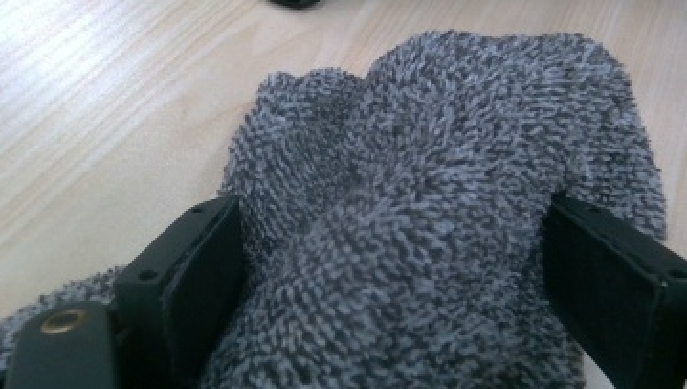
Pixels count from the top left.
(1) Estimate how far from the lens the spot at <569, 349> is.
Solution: 80 millimetres.
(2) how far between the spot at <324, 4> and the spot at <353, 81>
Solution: 64 millimetres.
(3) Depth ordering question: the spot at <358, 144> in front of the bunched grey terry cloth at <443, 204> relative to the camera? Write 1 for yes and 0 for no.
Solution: 0
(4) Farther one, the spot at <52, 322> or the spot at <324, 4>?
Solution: The spot at <324, 4>.
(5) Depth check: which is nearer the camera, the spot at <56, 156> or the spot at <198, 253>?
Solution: The spot at <198, 253>.
